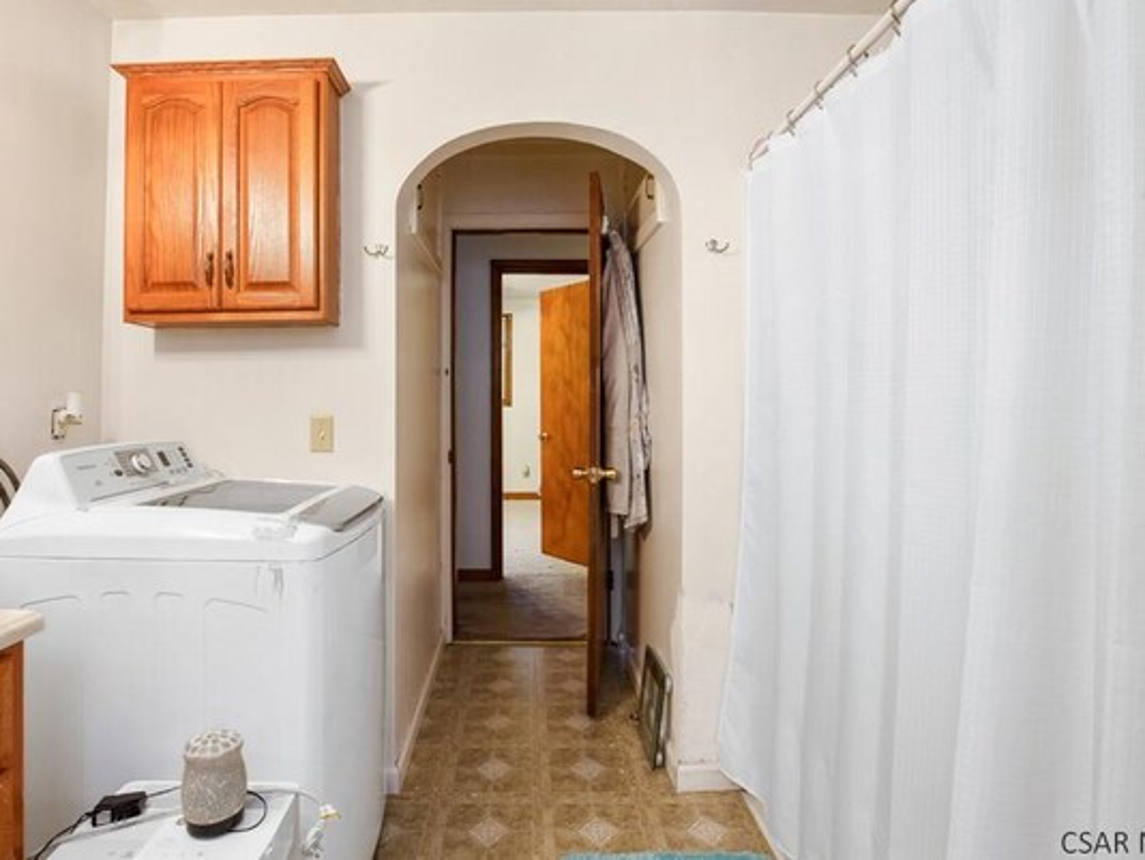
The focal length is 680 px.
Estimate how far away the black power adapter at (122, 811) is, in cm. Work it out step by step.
Opposite edges: (88, 815), (147, 800)
Real span: about 10.7 cm
Span in the image = sqrt((147 - 88)^2 + (815 - 800)^2) = 61 px
Distance from the camera = focal length * real span / span in the image = 680 * 10.7 / 61 = 119.3 cm
